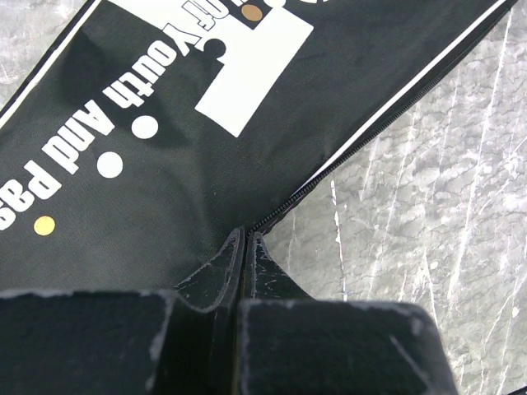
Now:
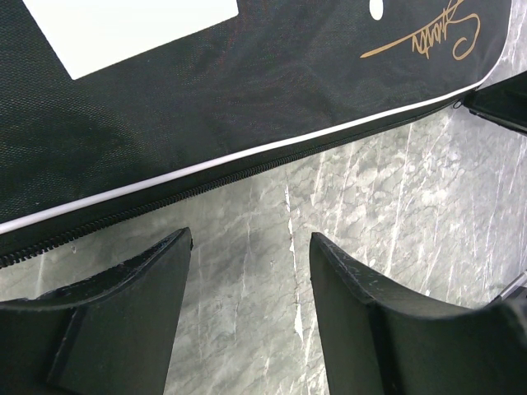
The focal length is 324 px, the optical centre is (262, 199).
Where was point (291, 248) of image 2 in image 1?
[337, 239]
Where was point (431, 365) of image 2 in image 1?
on the gripper
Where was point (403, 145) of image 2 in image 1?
[475, 144]
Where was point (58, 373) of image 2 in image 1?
on the gripper
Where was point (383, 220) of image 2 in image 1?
[448, 222]
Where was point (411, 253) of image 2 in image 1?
[488, 262]
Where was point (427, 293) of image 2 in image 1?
[515, 311]
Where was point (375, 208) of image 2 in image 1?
[437, 209]
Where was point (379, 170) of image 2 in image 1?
[441, 170]
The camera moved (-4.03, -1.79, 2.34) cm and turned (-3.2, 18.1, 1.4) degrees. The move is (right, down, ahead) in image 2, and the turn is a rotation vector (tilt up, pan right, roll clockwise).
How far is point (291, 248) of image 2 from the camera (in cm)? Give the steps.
In image 1: (337, 239)
Lens distortion: small
Without the rotation = (337, 239) rotated by (3.2, -18.1, -1.4) degrees = (234, 219)
Disparity in x = 234 - 291 = -57 px
Pixels from centre = 234 - 262 = -28 px
Depth = (focal length × move right - pixels from centre × move ahead) / disparity = (324 × (-4.03) - (-28) × 2.34) / (-57) = (-1305.72 - (-65.52)) / (-57) = -1240.2 / (-57) = 21.8 cm
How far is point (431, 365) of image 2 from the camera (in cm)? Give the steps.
In image 1: it moves with the camera, so can't triangulate
Depth ≈ 4.9 cm
